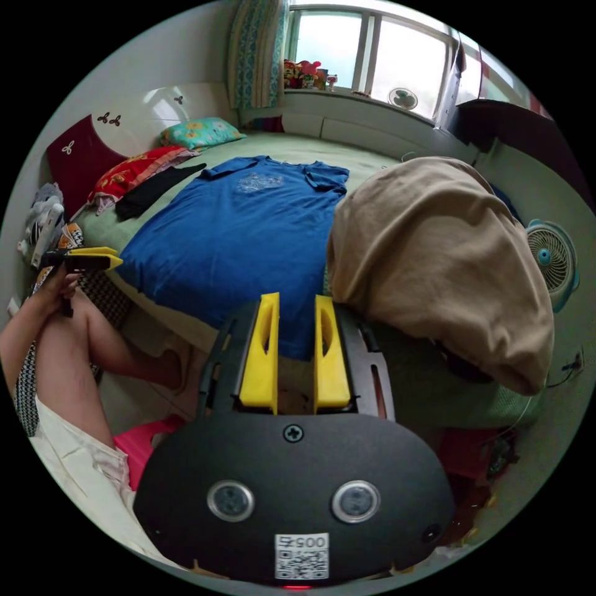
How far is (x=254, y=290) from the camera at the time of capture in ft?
0.865

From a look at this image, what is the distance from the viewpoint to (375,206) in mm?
166

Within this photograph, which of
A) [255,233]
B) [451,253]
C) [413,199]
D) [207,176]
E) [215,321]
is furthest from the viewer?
[207,176]

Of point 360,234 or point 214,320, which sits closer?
point 360,234

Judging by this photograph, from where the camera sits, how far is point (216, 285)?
0.275 meters

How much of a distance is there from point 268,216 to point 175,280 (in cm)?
24.7

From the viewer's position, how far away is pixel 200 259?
0.296 meters

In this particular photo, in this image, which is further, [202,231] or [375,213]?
[202,231]

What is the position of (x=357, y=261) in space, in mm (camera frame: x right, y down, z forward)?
(53, -37, 154)

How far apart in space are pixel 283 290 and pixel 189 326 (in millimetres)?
238

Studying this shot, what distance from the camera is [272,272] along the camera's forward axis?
0.278 metres

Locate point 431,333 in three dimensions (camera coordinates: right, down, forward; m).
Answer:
(0.099, 0.025, 0.109)

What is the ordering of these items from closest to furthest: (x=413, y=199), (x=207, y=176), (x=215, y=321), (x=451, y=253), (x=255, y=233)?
(x=451, y=253), (x=413, y=199), (x=215, y=321), (x=255, y=233), (x=207, y=176)

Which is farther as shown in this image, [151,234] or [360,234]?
[151,234]

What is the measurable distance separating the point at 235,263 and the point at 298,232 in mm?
140

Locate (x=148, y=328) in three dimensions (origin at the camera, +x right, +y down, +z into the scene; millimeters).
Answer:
(-789, 141, 687)

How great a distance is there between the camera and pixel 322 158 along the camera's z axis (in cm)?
74.5

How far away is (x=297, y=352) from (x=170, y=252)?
339 millimetres

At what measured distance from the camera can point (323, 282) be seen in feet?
0.863

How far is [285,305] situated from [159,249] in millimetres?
343

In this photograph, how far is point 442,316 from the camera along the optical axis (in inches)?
3.98

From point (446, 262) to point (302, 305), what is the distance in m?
0.185

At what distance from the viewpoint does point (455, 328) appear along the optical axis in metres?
0.098
